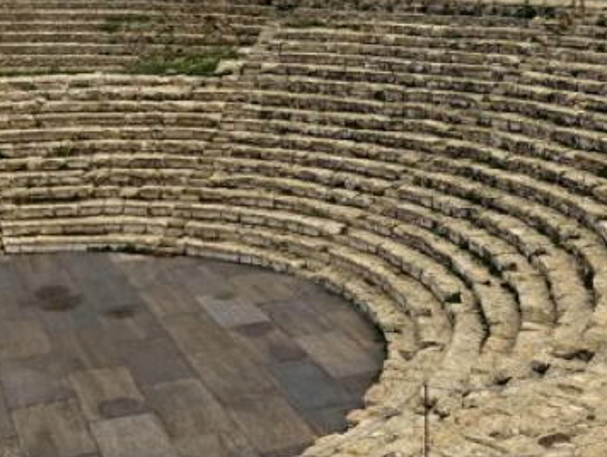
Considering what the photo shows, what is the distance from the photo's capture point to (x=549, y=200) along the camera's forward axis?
13729 millimetres

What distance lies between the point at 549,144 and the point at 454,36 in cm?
501

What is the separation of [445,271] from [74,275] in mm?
5832

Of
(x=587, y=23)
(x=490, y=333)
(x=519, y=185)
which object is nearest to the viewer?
(x=490, y=333)

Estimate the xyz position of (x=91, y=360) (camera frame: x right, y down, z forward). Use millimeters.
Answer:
(-2541, 1574, 12838)

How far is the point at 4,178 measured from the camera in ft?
60.9

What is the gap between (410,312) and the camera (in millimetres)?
13202

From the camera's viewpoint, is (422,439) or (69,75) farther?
(69,75)

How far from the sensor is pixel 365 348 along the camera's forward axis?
42.2ft

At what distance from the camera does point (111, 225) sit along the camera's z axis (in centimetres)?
1751

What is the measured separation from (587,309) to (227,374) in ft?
13.9

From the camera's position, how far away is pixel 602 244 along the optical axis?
12.1 metres

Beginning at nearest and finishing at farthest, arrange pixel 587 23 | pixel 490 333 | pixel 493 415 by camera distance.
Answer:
pixel 493 415
pixel 490 333
pixel 587 23

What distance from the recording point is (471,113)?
16.9 metres

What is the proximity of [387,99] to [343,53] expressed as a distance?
2309mm

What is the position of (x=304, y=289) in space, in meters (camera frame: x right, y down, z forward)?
(0.02, 0.86, 14.86)

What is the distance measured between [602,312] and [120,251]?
900cm

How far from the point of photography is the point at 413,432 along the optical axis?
9.09 m

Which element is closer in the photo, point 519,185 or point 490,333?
point 490,333

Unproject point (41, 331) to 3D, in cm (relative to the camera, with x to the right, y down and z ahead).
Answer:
(-338, 132, 1387)

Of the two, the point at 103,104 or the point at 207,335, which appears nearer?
the point at 207,335

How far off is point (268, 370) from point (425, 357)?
189cm

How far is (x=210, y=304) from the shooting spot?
14.5 meters
